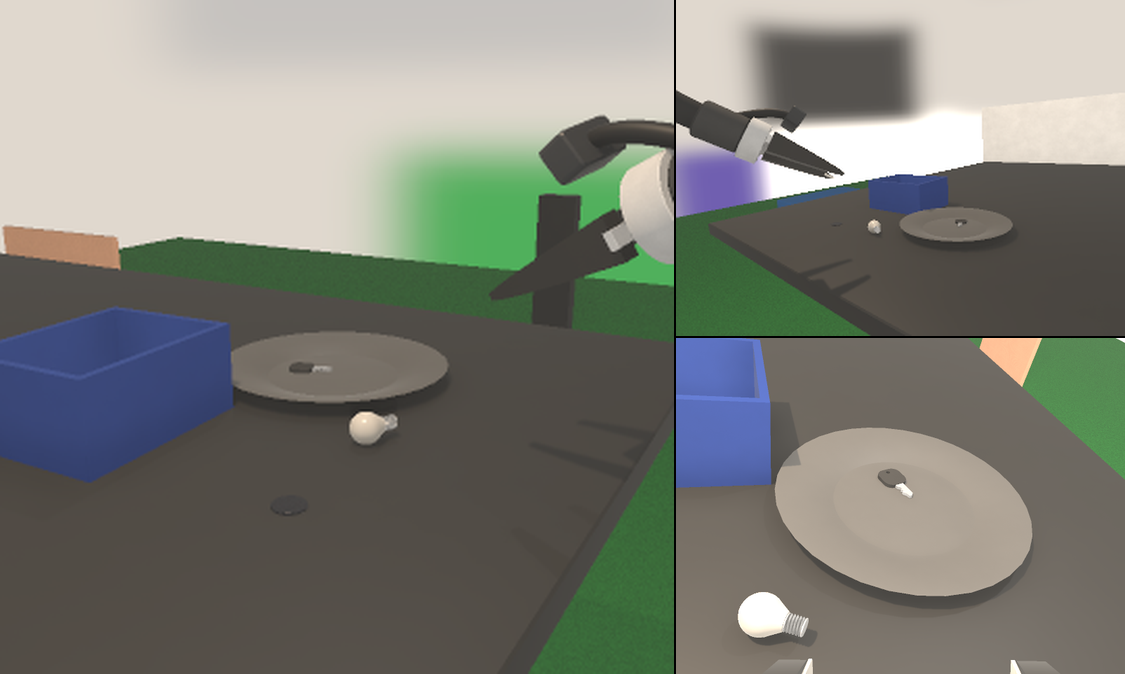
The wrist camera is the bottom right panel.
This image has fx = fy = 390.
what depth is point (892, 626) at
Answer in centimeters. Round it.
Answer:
26
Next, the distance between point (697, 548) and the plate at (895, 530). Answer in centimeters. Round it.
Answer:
15
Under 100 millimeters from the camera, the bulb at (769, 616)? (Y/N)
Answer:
N.
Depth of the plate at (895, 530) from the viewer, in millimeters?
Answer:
330
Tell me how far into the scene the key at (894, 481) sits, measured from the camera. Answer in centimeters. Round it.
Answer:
38
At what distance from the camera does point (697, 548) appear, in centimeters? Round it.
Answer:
28
